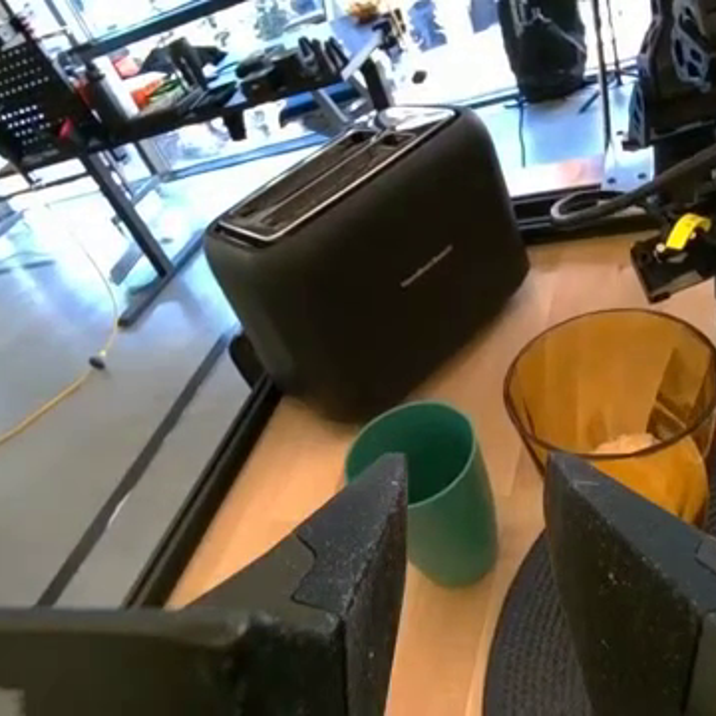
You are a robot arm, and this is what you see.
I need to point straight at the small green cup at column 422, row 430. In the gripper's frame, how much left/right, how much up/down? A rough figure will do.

You'd move 1 cm left and 11 cm down.

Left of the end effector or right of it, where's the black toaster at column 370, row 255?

The answer is left.

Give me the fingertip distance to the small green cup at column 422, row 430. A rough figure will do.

Estimated at 28 cm.

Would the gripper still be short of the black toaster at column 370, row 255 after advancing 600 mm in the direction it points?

No

